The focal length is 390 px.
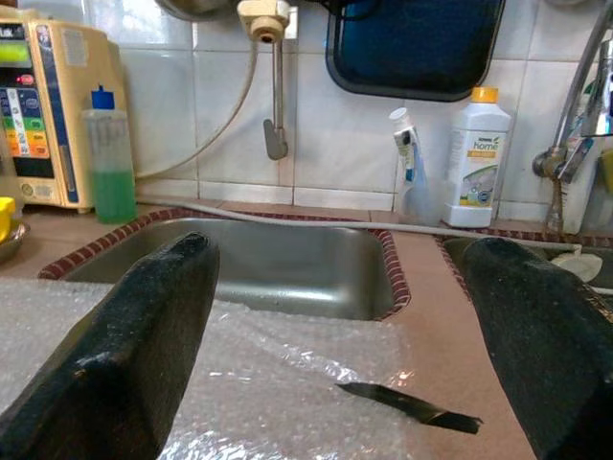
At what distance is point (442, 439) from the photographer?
0.233 meters

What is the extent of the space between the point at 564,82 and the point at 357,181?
372mm

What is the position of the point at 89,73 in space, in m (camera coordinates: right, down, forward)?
(-0.329, -0.227, 0.577)

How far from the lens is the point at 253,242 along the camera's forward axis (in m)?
0.678

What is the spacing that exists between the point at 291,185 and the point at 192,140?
0.206 metres

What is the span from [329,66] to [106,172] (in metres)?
0.393

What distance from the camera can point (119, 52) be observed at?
65.6 centimetres

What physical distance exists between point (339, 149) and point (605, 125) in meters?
0.387

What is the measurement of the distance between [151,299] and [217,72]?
697 mm

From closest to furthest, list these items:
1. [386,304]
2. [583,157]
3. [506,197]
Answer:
[386,304], [583,157], [506,197]

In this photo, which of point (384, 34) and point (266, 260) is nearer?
point (384, 34)

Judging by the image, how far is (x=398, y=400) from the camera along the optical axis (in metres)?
0.250

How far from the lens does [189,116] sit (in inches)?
28.14

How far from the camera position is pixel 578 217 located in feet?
2.042

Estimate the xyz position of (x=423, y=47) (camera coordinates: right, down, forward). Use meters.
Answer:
(0.182, -0.274, 0.595)

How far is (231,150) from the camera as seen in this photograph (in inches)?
28.53

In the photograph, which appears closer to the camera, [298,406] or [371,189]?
[298,406]

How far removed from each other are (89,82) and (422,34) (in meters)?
0.514

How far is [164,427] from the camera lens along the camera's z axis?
0.071 metres

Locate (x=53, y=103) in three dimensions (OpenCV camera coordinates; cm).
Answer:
(-36.6, -17.2, 54.9)

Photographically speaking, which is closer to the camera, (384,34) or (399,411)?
(399,411)

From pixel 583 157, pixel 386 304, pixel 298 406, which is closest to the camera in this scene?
pixel 298 406

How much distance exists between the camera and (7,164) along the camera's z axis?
57.7 cm
